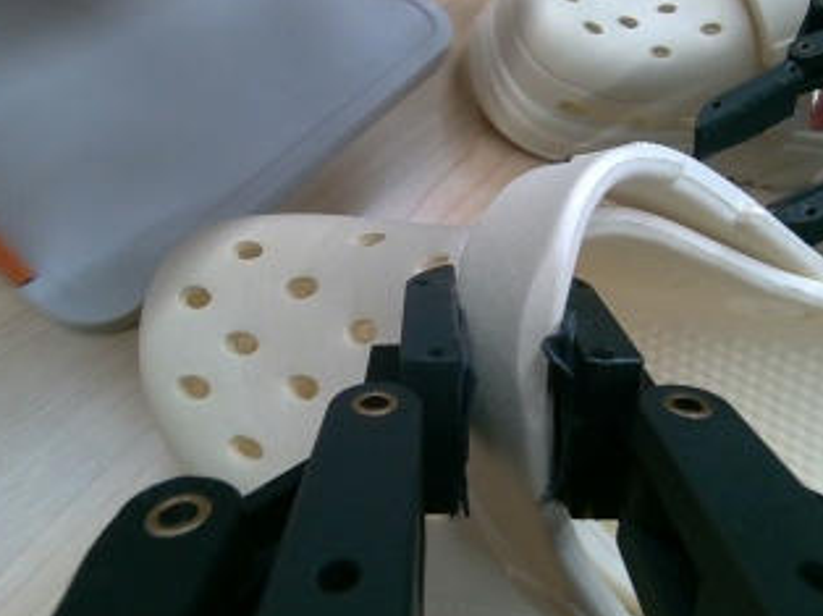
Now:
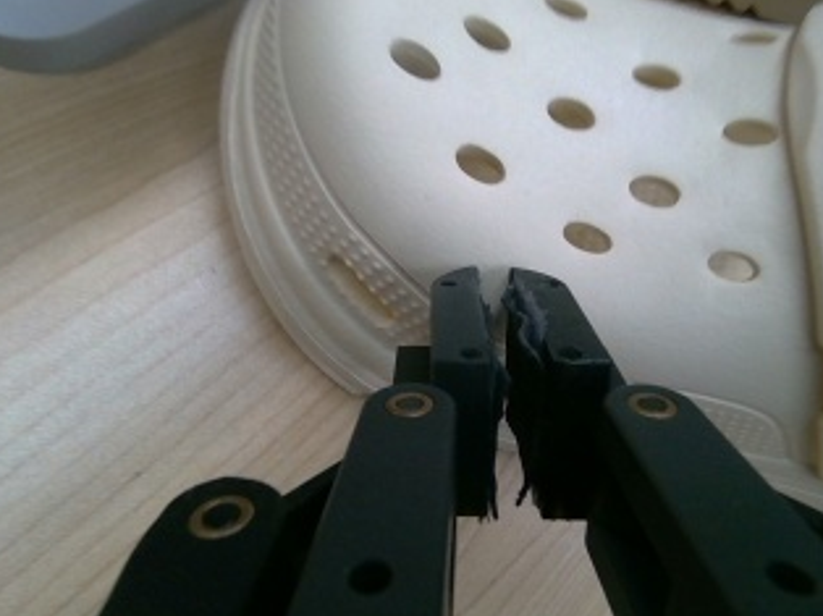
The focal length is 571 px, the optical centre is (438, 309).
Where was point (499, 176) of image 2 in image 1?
hidden
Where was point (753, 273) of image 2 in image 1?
hidden
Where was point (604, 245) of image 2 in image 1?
hidden
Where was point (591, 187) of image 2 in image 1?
hidden
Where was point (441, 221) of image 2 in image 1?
hidden
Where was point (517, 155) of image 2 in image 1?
hidden
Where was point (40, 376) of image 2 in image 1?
hidden
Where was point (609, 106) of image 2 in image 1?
hidden
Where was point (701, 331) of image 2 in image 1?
hidden
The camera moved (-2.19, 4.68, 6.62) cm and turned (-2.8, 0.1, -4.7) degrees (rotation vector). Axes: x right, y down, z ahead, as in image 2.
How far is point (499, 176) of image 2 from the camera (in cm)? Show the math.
Match in image 1: hidden, so can't triangulate
Depth by eye: about 10.6 cm
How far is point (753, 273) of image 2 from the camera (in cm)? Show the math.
Match in image 1: hidden, so can't triangulate
Depth by eye: about 9.9 cm
